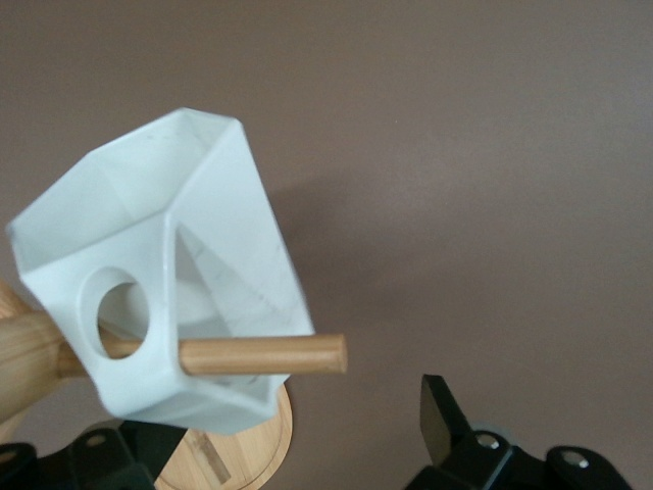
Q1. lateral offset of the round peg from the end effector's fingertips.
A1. Left by 0.2 inches.

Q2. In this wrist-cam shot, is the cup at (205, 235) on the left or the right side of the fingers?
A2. Left.

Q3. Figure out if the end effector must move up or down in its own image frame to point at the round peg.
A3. Up.

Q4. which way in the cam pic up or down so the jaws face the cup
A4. Up.

